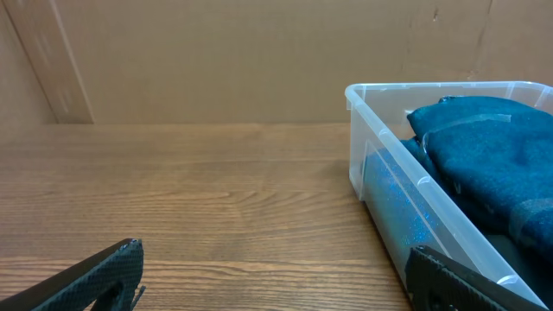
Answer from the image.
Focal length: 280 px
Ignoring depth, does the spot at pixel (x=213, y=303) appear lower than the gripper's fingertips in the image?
yes
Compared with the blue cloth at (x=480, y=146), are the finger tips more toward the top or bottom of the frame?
bottom
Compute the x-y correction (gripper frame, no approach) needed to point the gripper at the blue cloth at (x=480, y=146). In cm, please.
right: 20.4; down: 4.2
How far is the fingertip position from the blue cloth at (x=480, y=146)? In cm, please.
27.9
